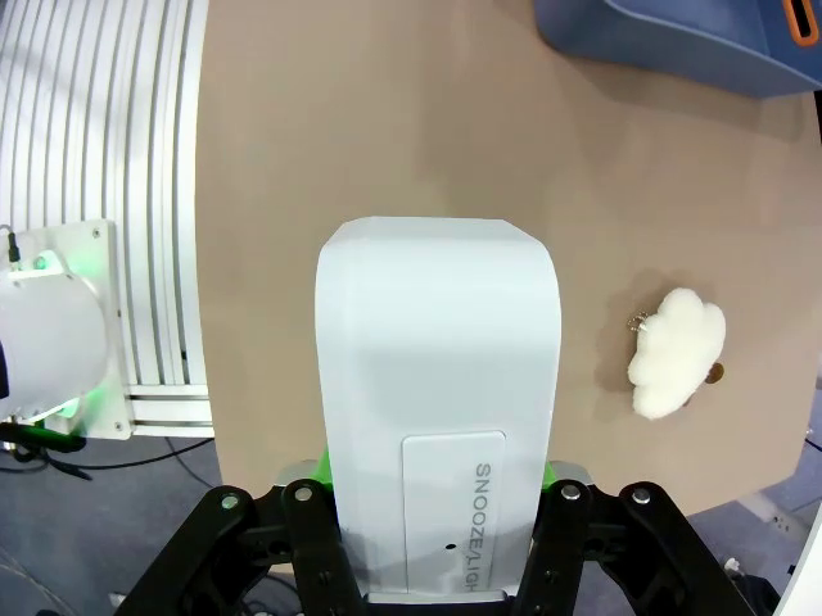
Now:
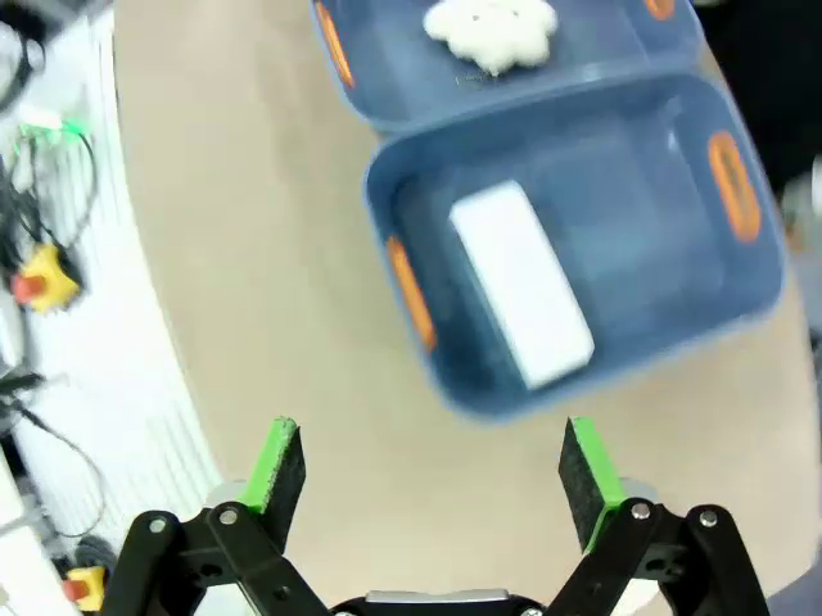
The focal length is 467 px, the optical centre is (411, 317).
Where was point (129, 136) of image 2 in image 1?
out of view
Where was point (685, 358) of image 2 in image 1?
[737, 136]
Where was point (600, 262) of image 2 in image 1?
[680, 16]
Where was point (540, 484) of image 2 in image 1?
[594, 191]
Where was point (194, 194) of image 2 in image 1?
out of view
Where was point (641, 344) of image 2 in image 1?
[721, 71]
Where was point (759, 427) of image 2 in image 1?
[788, 249]
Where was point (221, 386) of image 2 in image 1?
out of view
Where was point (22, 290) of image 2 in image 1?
out of view
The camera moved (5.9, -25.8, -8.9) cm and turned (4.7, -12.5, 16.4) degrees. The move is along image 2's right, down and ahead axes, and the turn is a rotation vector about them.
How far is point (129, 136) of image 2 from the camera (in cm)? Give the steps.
Match in image 1: out of view, so can't triangulate
Estimated depth ≈ 39.7 cm
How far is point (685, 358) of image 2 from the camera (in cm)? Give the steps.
Match in image 1: (737, 136)
Lens distortion: too large to triangulate
Estimated depth ≈ 36.1 cm
